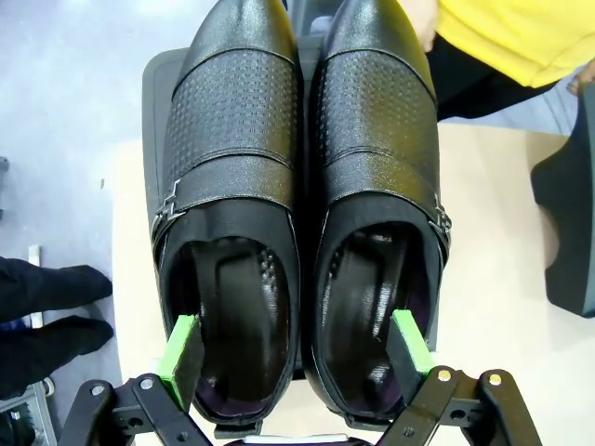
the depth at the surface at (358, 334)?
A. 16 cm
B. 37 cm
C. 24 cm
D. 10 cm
A. 16 cm

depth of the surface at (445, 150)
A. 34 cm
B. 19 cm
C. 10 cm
A. 34 cm

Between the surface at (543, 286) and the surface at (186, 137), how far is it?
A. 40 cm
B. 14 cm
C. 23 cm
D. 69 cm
A. 40 cm

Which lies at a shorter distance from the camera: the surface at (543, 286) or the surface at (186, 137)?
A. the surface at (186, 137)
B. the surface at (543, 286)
A. the surface at (186, 137)

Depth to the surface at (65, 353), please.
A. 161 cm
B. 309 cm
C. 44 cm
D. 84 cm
D. 84 cm

